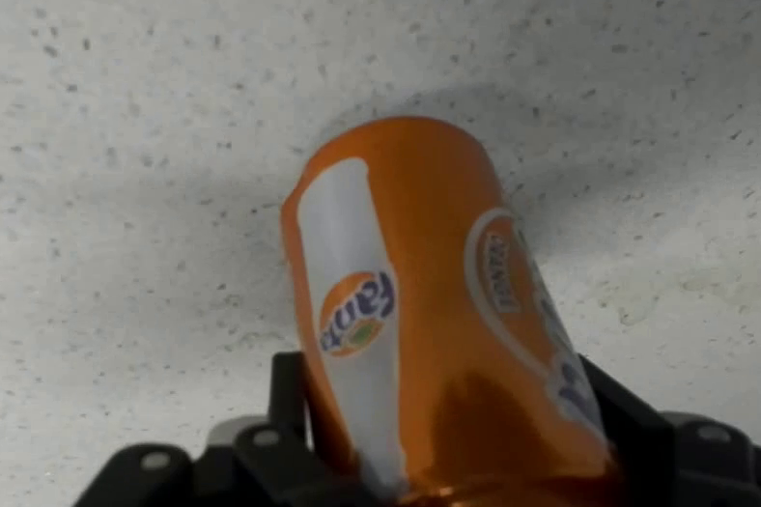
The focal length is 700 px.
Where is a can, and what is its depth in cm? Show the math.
Pixel: (424, 262)
Opposite edges: (308, 388), (553, 305)
Span in the image = √((553 − 308)² + (388 − 305)²) = 259 px
Real span ≈ 5.4 cm
Depth = focal length × real span ÷ span in the image = 700 × 5.4 ÷ 259 = 14.6 cm
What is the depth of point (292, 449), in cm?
11.8
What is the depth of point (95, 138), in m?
0.182
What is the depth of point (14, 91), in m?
0.170
